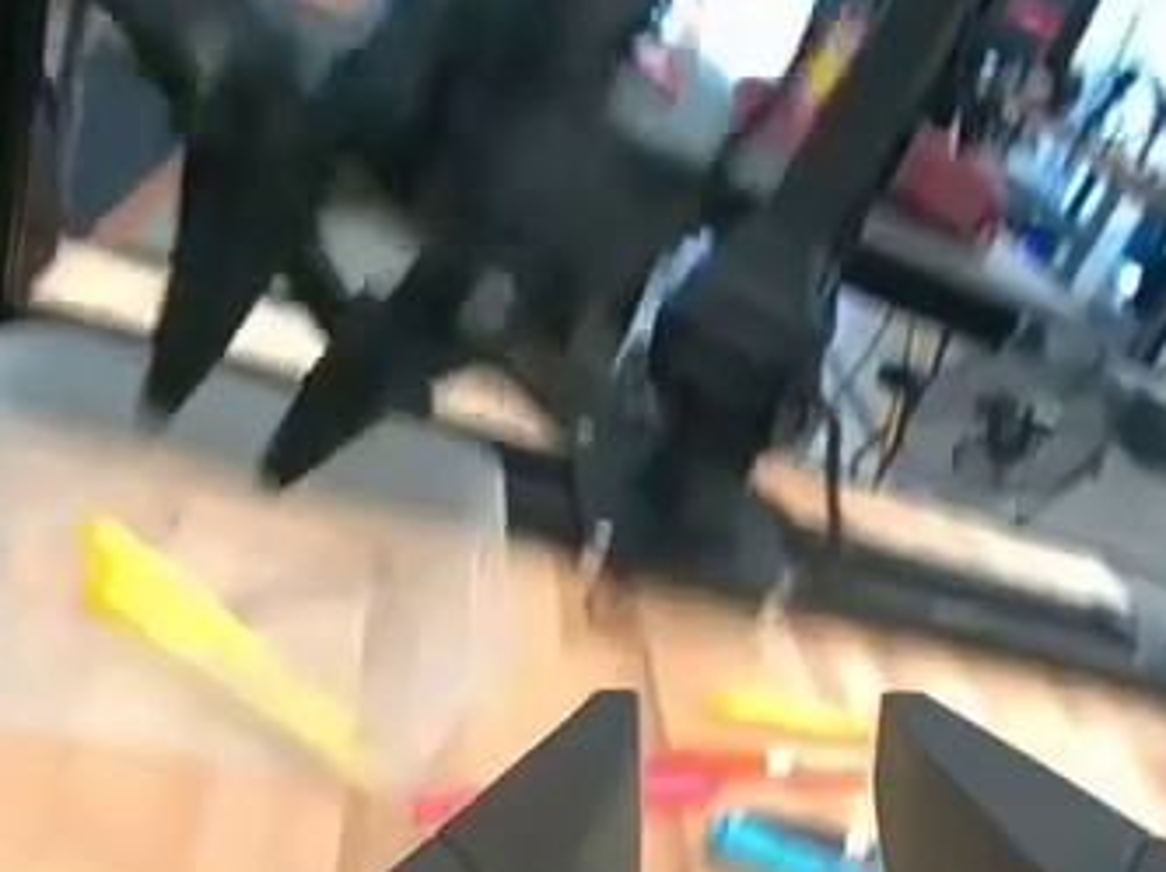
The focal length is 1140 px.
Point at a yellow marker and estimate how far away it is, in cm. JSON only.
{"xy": [218, 653], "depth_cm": 41.8}
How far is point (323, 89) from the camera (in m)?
0.26
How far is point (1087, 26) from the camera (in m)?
0.77
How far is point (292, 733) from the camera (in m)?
0.40
